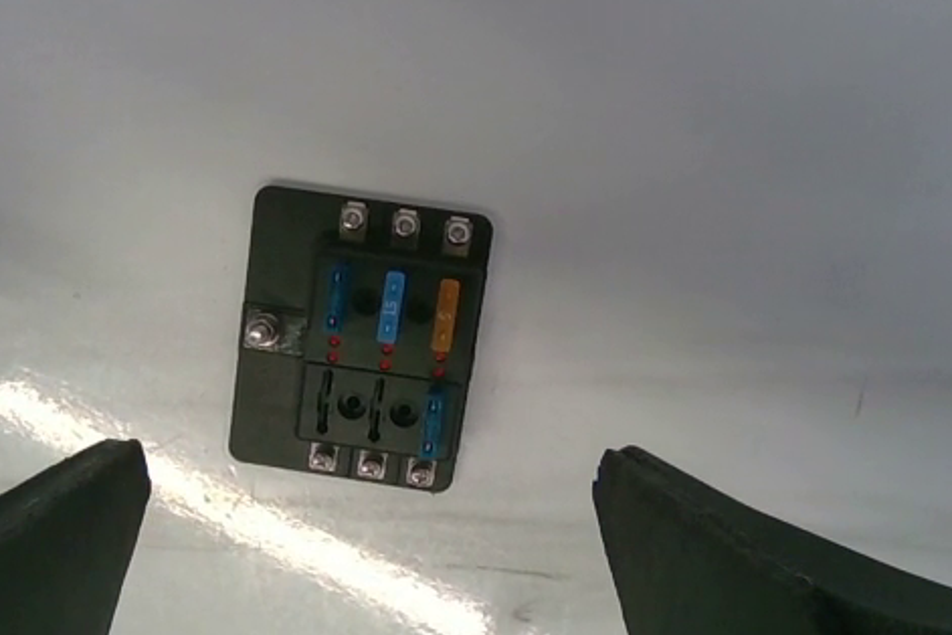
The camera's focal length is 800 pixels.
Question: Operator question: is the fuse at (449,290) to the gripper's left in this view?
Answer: No

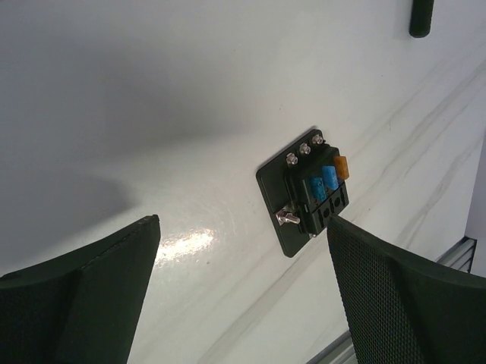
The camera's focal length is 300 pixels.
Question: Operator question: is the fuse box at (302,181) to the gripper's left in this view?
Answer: No

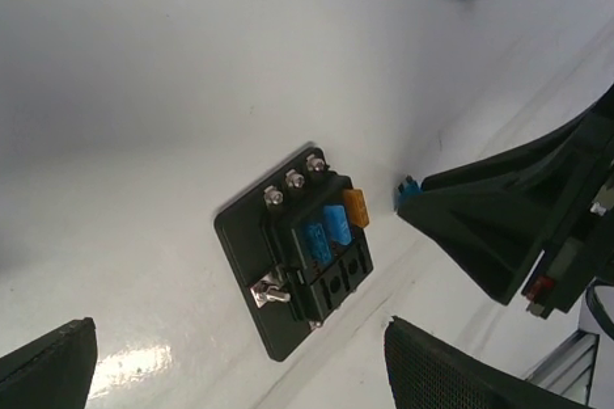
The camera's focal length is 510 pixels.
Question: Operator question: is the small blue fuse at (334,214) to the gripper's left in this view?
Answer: No

